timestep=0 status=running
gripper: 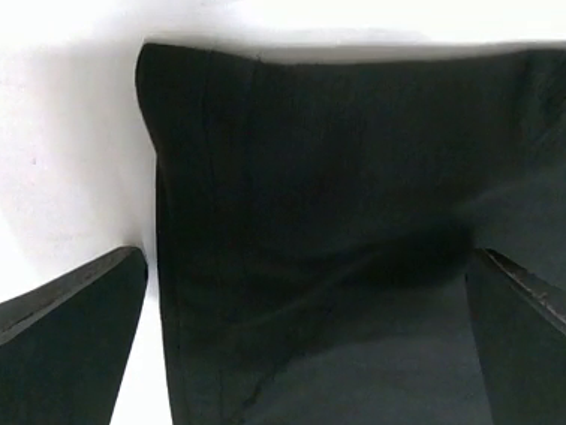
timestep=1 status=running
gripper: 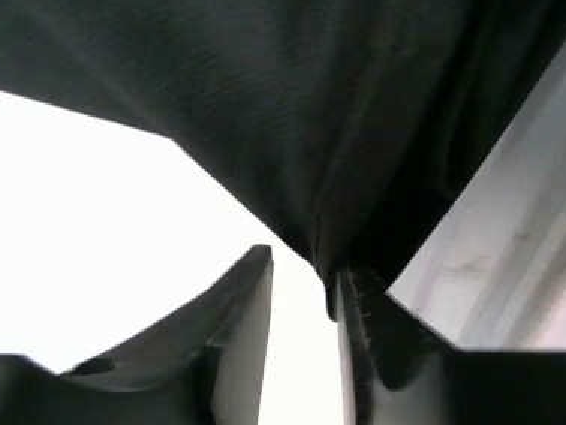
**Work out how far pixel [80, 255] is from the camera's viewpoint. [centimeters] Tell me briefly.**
About 18.5 cm from the camera.

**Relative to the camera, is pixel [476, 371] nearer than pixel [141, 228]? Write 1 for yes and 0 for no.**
1

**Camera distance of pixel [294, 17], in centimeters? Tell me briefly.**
12.7 cm from the camera.

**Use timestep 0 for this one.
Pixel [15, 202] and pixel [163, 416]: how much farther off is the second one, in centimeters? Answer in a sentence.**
That's about 6.8 cm.

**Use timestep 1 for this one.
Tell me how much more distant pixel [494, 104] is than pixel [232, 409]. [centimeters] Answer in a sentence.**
My estimate is 2.4 cm.

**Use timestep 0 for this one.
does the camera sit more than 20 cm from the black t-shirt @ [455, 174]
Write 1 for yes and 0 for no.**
0

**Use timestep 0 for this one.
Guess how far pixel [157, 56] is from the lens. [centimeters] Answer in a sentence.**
It's 11.4 cm away.

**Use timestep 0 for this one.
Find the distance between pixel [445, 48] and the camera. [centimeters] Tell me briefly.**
11.6 cm, roughly.

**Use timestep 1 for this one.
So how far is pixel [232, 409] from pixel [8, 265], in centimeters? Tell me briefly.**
Roughly 12.2 cm.

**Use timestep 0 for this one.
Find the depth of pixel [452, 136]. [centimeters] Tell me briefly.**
About 13.2 cm.

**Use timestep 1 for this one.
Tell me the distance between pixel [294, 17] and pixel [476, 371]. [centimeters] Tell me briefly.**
Roughly 10.7 cm in a straight line.

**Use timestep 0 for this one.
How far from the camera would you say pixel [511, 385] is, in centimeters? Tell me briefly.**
11.1 cm or so.

